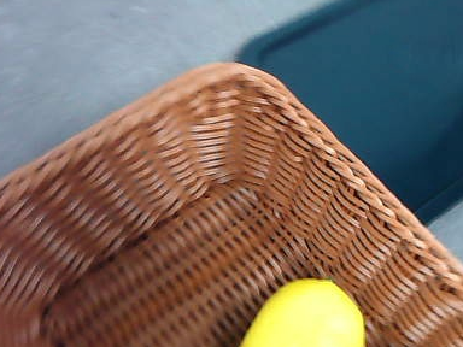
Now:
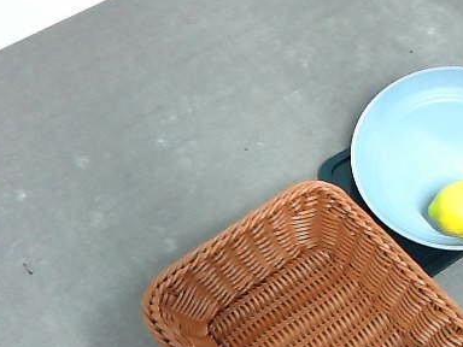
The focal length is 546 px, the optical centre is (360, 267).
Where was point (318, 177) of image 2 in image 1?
[238, 63]
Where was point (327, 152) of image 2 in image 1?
[250, 30]
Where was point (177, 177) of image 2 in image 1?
out of view
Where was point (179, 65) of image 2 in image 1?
out of view
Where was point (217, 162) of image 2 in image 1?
[63, 34]
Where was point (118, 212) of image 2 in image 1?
out of view
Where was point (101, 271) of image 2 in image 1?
out of view
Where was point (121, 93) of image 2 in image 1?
out of view
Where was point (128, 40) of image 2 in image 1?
out of view
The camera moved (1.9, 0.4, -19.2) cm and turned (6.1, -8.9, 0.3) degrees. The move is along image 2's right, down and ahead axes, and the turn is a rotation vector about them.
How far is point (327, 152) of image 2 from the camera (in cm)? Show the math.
In image 1: (250, 30)
Lens distortion: small
With the camera's turn undone = (250, 30) rotated by (-6.1, 8.9, -0.3) degrees = (338, 100)
Disparity in y = 100 − 152 = -52 px
Pixels from centre = 100 − 267 = -167 px
Depth = (focal length × move down − pixels from centre × move ahead) / disparity = (546 × 0.4 − (-167) × (-19.2)) / (-52) = (218.4 − 3206.4) / (-52) = -2988 / (-52) = 57.5 cm
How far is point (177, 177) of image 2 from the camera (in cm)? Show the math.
In image 1: out of view, so can't triangulate
Depth ≈ 56.8 cm
